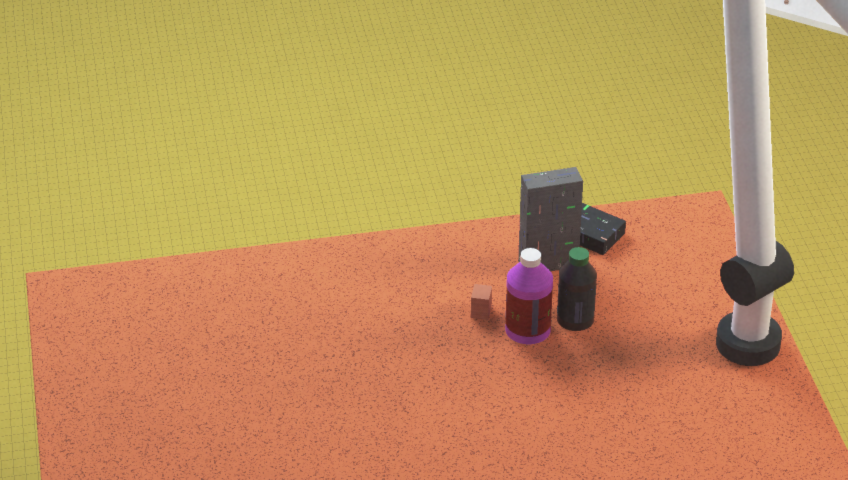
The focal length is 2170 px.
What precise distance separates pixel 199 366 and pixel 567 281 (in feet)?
1.861

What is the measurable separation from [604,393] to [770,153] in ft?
1.424

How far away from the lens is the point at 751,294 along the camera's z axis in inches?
124.72

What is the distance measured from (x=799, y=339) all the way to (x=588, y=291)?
1.122 metres

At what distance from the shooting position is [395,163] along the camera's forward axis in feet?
15.516

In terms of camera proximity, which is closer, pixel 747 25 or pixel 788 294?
pixel 747 25

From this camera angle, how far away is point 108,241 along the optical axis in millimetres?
4519

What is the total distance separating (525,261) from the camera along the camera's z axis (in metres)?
3.225

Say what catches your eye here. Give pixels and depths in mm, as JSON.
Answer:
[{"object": "box", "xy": [551, 215], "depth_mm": 3361}]

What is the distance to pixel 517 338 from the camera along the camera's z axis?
10.817 feet

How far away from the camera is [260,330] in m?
3.324

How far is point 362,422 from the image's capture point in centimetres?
316.5

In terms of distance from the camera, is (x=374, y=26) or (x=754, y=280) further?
(x=374, y=26)

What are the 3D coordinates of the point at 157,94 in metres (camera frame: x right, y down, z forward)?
(-0.605, -0.330, 4.933)

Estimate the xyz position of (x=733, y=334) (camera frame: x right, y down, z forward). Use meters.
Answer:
(0.465, 0.142, 3.263)

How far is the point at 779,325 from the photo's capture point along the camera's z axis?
10.773ft

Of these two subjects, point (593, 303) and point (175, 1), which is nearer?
point (593, 303)

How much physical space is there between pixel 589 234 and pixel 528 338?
0.838ft
